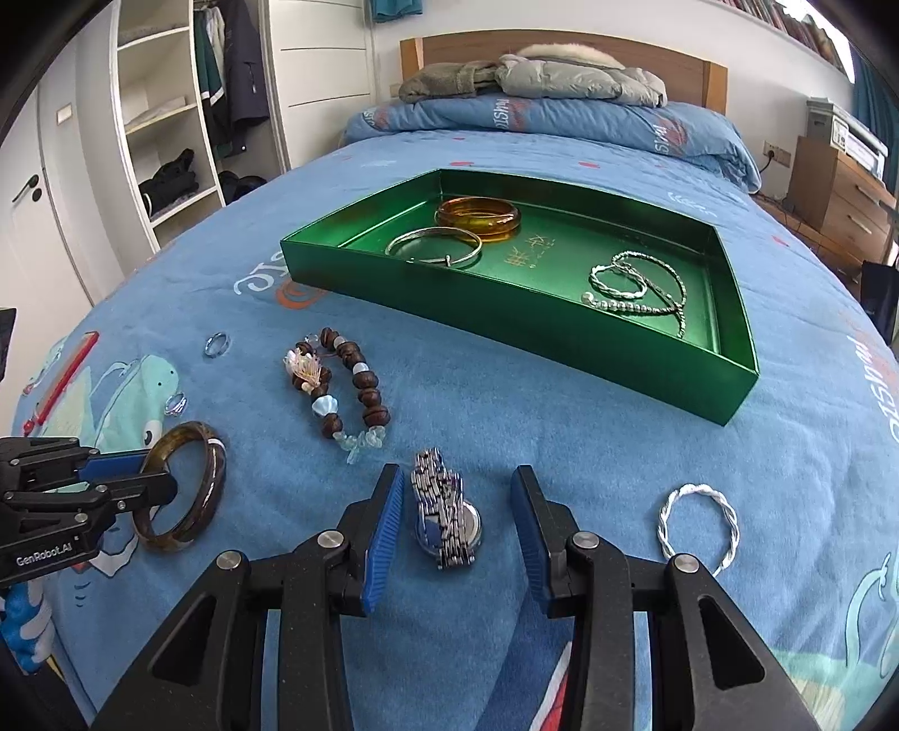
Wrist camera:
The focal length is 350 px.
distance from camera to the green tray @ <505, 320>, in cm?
16.2 centimeters
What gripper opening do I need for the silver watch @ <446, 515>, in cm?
1.8 centimeters
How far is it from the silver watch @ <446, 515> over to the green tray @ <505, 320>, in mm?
95 millimeters
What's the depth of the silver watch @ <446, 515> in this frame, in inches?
4.2 inches
